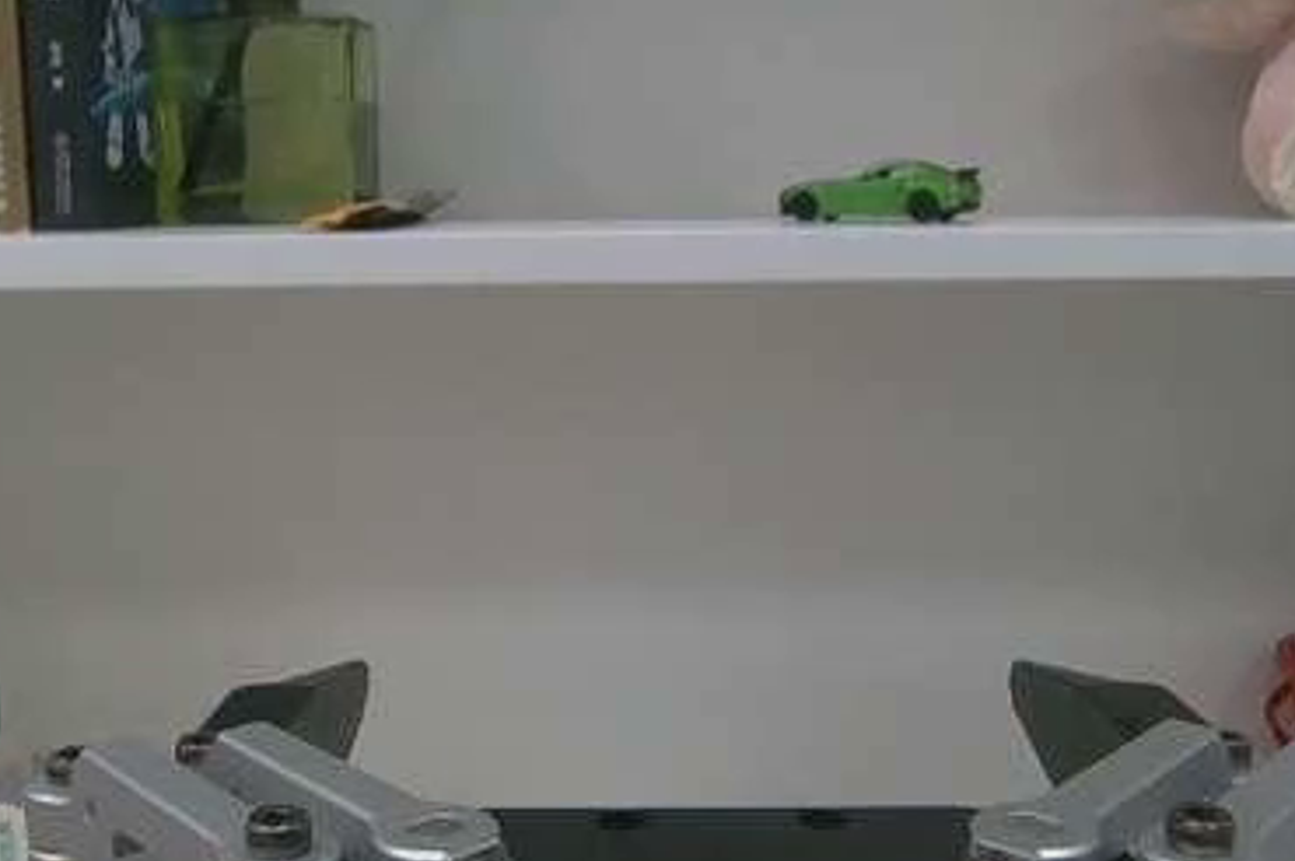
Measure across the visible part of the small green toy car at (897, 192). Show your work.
Real size ≈ 8.0 cm
Endpoints: (782, 192), (981, 192)
Size in the image = 981 - 782 = 199 px
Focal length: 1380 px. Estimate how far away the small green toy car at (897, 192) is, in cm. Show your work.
Depth = focal length · real size / size in the image = 1380 · 8.0 / 199 = 55.5 cm
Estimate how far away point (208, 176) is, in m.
0.594
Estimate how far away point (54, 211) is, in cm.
53.0
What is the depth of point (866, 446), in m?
0.737
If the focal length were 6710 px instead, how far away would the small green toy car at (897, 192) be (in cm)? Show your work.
Depth = focal length · real size / size in the image = 6710 · 8.0 / 199 = 269.7 cm
